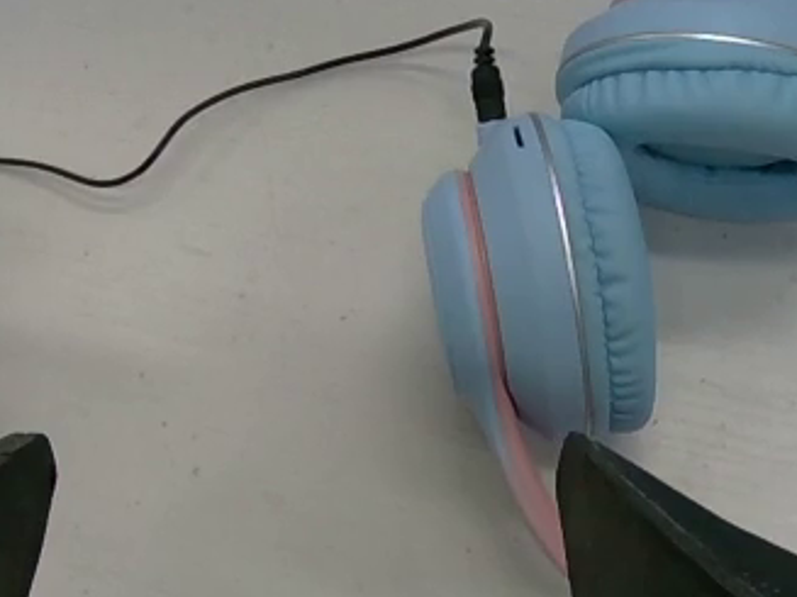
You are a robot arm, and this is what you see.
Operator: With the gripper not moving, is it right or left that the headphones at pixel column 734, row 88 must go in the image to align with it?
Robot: Left
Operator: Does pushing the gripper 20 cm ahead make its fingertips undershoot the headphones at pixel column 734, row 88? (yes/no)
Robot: No
